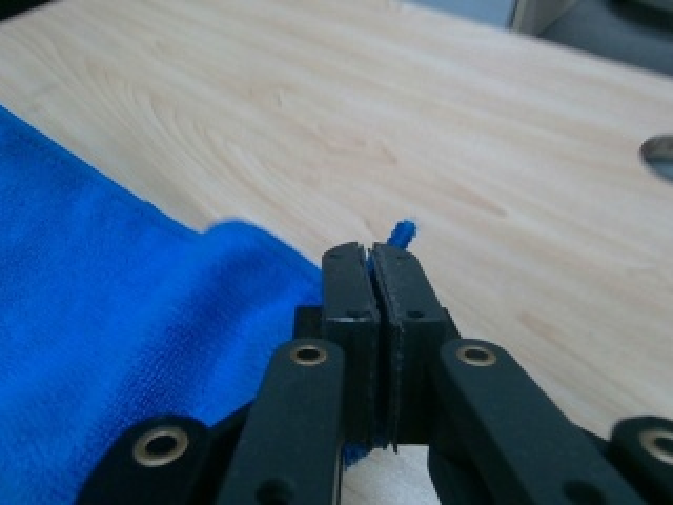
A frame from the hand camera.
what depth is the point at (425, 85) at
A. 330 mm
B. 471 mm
A

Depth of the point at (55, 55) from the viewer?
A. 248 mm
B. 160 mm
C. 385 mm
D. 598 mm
C

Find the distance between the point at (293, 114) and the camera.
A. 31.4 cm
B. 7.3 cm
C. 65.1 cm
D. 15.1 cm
A

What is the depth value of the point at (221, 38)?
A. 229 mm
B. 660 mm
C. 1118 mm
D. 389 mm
D

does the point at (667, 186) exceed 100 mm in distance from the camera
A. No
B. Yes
B

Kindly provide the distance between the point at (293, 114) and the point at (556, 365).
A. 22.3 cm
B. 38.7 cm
A

